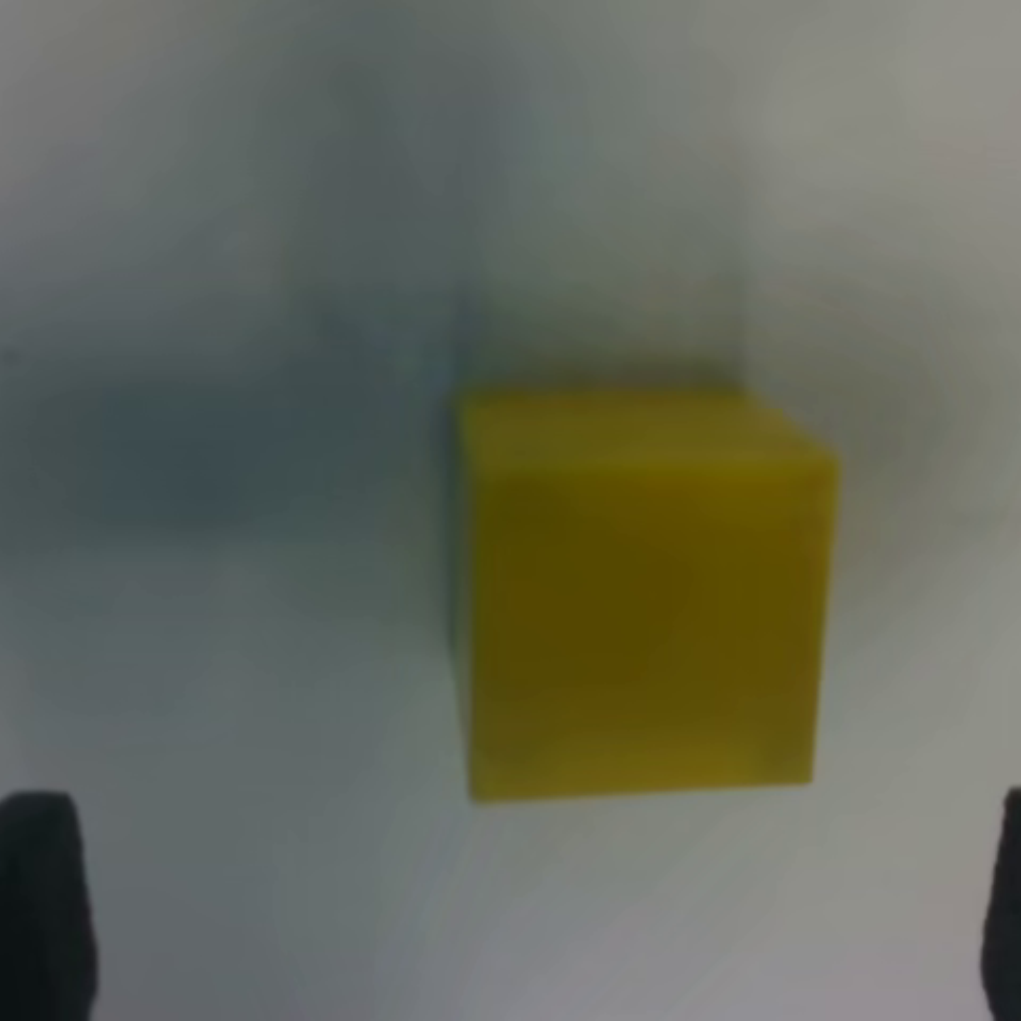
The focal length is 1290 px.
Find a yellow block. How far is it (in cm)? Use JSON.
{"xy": [649, 543], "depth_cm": 14.5}
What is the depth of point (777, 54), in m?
0.165
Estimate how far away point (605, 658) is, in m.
0.148
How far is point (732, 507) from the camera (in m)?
0.145
